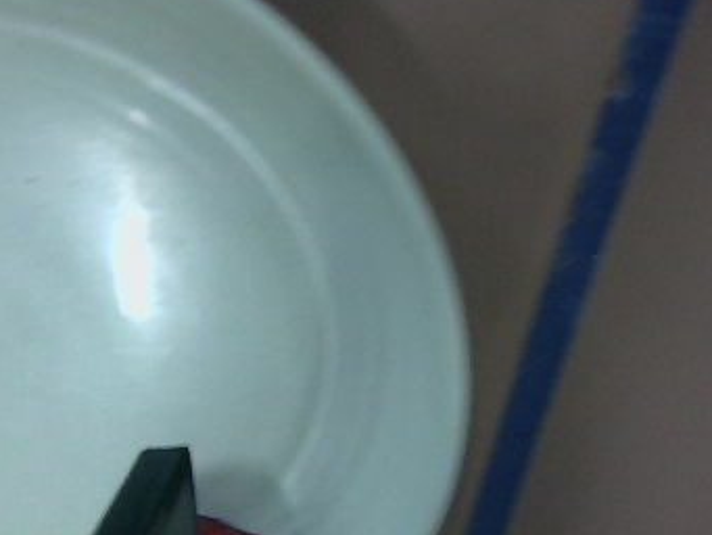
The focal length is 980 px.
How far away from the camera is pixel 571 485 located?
22.9cm

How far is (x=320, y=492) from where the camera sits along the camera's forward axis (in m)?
0.221

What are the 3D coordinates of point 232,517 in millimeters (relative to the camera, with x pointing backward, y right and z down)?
(-230, -28, 57)

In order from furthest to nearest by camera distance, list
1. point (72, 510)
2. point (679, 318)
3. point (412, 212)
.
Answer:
point (72, 510), point (679, 318), point (412, 212)

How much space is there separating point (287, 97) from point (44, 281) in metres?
0.071

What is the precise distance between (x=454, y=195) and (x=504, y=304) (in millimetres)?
27

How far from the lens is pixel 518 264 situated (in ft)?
0.663

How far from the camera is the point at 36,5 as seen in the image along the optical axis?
0.175 metres

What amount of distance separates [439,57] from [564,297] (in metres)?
0.058

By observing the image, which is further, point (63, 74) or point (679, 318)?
point (679, 318)

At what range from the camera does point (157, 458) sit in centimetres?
13.9

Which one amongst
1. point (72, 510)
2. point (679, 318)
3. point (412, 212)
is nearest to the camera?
point (412, 212)

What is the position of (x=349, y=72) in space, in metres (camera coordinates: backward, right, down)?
(-0.185, -0.001, -0.037)

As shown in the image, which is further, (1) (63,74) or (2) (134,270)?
(2) (134,270)

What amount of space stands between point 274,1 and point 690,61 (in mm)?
78

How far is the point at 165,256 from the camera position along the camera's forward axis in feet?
0.666

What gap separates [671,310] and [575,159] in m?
0.041

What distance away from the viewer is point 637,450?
22.2 centimetres

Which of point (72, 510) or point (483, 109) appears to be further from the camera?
point (72, 510)

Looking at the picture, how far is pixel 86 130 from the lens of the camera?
19.1 cm

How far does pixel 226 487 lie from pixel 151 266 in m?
0.057

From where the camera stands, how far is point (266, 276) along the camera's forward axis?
202mm

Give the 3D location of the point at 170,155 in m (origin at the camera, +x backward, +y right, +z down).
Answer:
(-0.191, -0.036, -0.022)
